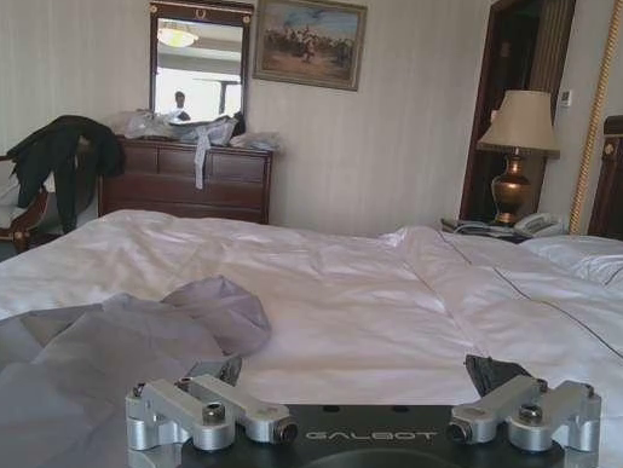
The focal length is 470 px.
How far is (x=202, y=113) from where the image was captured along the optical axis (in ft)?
12.033

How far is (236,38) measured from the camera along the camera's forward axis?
358.4cm

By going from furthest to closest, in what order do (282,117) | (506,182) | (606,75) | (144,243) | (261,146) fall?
(282,117) > (261,146) > (506,182) > (606,75) > (144,243)

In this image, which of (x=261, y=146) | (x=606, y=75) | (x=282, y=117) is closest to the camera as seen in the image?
(x=606, y=75)

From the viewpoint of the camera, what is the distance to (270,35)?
3.620m

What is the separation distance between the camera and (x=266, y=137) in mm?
3324

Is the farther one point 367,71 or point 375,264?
point 367,71

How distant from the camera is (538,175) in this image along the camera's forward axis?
2.715 meters

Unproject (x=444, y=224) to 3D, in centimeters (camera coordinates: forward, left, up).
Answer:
(270.3, -76.7, 5.5)

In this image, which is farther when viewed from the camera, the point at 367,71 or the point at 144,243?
the point at 367,71

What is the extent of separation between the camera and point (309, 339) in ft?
2.751

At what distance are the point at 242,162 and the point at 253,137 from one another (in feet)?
0.633

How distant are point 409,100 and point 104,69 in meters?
2.322

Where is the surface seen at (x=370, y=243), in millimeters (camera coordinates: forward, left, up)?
(1848, -233, -39)

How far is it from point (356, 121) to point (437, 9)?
1045 millimetres

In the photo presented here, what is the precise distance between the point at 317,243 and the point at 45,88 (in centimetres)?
297.7

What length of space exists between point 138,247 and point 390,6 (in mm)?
3064

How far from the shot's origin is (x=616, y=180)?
2014 mm

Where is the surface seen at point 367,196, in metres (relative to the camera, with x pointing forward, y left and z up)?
(3.907, -0.461, 0.307)

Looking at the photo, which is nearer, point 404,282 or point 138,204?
point 404,282

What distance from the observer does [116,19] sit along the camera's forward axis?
3.558 m

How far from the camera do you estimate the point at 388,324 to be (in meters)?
0.917

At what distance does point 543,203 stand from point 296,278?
2028mm
